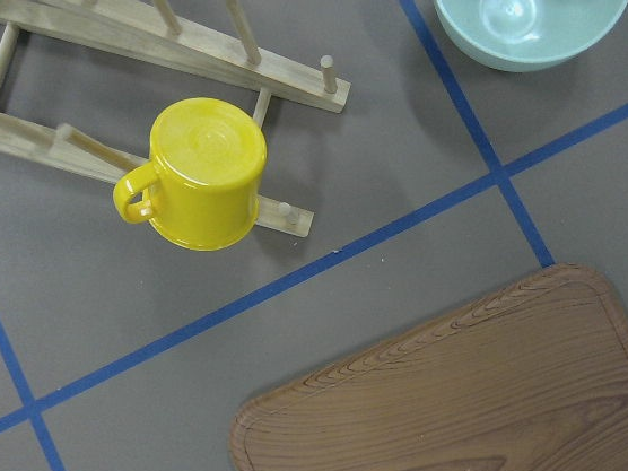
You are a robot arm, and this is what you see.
1. distance from camera to the yellow cup?
A) 0.181 metres
B) 0.290 metres
C) 0.113 metres
D) 0.463 metres
B)
2. Could you tell me whether the yellow cup would fit into a gap 0.1 metres wide?
A) No
B) Yes
B)
